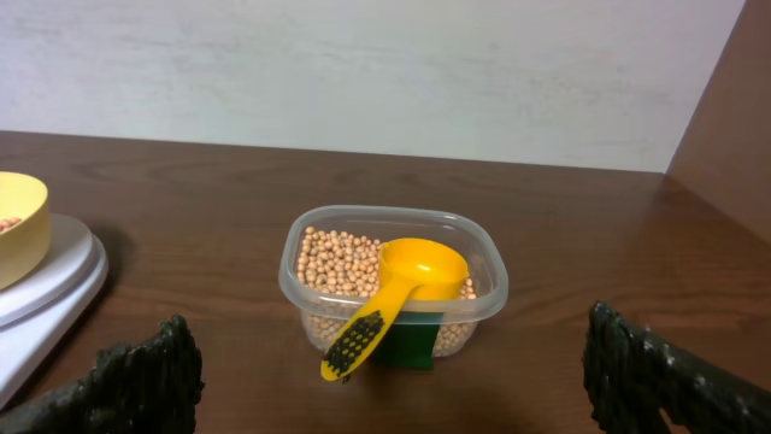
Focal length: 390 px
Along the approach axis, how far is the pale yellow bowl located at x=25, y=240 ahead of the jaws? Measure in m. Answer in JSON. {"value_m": 0.156}
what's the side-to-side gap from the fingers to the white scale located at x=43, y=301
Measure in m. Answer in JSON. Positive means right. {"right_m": -0.235}
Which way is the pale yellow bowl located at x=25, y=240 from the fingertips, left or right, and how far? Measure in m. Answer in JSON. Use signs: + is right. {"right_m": -0.240}
